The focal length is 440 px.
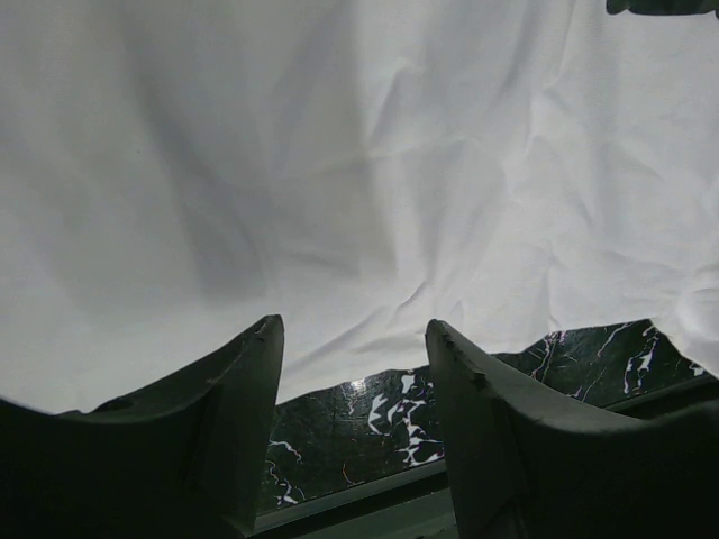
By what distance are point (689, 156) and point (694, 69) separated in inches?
1.55

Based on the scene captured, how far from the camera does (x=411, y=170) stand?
14.9 centimetres

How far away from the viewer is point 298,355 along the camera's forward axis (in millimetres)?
187

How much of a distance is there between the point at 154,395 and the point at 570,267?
0.185 metres

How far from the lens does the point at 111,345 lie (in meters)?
0.158

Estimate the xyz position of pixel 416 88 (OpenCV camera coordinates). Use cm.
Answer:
(1.7, -5.7, 13.3)

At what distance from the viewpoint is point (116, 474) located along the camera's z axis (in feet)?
0.179

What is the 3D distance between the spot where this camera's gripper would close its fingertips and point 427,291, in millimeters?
49

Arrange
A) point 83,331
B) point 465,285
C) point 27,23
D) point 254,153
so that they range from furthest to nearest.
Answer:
point 465,285, point 83,331, point 254,153, point 27,23

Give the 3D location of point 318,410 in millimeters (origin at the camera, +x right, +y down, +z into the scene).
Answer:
(-21, 67, 216)

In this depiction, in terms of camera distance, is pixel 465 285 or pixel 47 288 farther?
pixel 465 285

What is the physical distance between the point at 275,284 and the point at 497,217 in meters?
0.090

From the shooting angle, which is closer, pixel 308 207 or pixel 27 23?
pixel 27 23

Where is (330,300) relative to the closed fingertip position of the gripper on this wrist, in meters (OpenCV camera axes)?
(-0.010, -0.009, 0.025)

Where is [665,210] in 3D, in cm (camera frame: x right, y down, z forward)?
(13.9, -2.9, 19.7)

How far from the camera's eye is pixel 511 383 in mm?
90

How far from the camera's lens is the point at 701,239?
217 millimetres

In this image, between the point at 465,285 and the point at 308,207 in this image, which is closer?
the point at 308,207

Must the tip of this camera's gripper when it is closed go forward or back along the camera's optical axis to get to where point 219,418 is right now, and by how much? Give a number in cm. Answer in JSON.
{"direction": "back", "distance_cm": 6.5}

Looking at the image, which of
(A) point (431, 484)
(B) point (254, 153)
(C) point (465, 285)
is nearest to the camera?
(B) point (254, 153)

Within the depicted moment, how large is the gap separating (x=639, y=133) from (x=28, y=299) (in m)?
0.224

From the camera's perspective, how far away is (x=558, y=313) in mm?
222

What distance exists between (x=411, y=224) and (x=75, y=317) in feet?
0.398

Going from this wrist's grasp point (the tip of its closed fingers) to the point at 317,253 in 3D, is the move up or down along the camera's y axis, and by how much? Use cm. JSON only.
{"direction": "up", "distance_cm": 2.7}

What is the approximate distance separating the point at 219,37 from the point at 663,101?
0.157 m

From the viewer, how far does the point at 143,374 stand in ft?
0.559

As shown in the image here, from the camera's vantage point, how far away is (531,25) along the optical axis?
0.131 m
